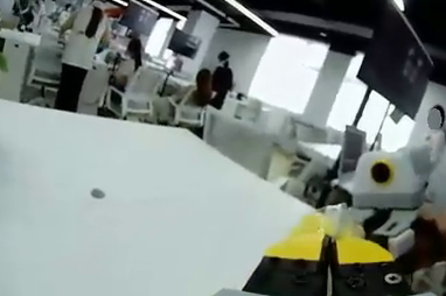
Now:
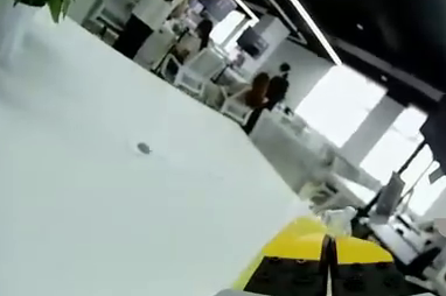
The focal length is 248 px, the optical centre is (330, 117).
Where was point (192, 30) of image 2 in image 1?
[123, 55]
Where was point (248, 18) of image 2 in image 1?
[175, 20]
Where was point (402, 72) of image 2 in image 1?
[338, 23]
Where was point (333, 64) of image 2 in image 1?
[270, 36]
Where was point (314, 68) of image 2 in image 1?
[254, 46]
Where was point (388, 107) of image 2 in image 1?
[335, 61]
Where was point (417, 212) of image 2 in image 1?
[395, 152]
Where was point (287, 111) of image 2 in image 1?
[240, 96]
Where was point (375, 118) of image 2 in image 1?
[326, 75]
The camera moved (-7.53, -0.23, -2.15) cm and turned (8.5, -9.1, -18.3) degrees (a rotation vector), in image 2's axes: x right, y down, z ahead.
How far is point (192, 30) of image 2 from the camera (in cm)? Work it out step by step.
In image 1: (123, 55)
Lens distortion: too large to triangulate
Depth by eye ≈ 252.4 cm
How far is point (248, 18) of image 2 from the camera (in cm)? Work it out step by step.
In image 1: (175, 20)
Lens distortion: too large to triangulate
Depth by eye ≈ 583.0 cm
